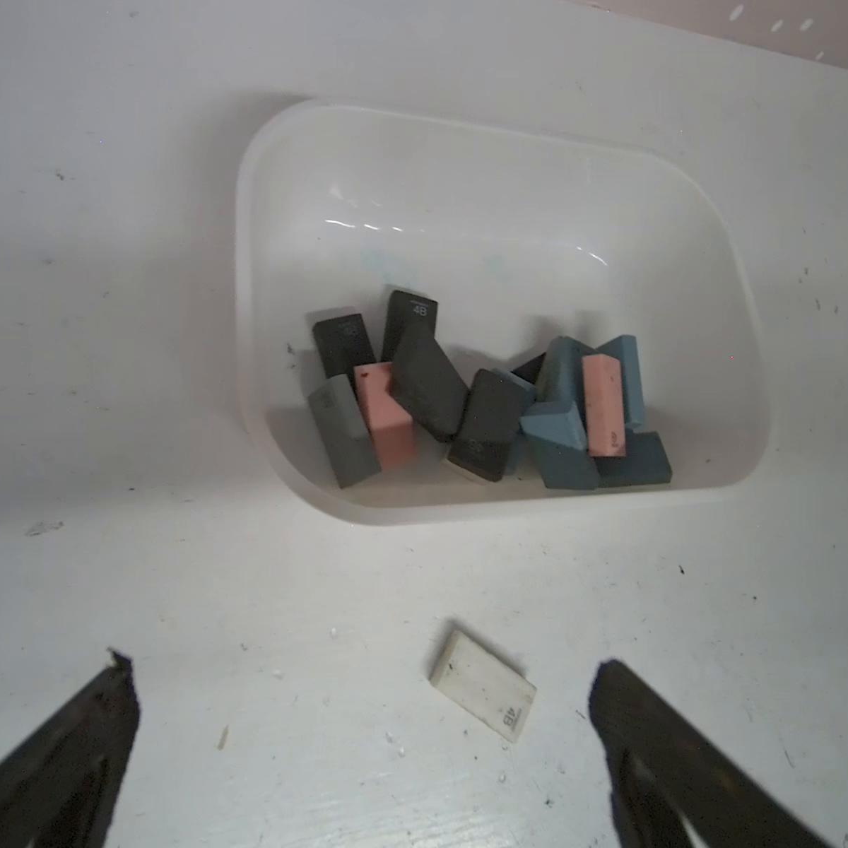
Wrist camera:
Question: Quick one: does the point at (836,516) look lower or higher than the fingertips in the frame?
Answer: Higher.

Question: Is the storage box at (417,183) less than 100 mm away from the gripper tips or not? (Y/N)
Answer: N.

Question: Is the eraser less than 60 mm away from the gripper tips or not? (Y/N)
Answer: N.

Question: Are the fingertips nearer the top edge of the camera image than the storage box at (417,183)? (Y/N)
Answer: N.

